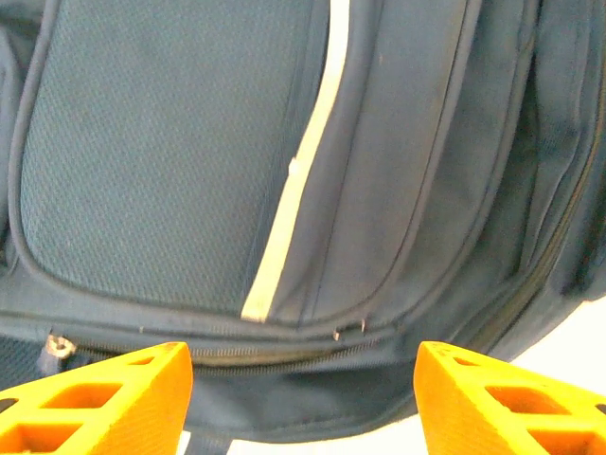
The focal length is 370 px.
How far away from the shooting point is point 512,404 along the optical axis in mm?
71

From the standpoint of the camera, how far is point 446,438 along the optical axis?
0.234 ft

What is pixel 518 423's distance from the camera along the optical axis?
56mm

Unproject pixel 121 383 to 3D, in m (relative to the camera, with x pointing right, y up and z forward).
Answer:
(-0.035, -0.030, 0.071)

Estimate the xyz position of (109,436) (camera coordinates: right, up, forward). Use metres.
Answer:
(-0.032, -0.035, 0.060)

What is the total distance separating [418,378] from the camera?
8.8cm

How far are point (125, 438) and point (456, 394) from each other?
6.0cm

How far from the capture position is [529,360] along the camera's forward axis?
0.184m

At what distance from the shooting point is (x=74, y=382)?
0.072 m

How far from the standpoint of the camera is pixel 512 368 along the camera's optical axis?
0.074 m

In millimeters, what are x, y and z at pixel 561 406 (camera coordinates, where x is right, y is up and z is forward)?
(42, -30, 60)

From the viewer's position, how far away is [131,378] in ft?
0.236

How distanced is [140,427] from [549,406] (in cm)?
7.4

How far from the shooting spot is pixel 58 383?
2.79 inches

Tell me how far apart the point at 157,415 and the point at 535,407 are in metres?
0.074
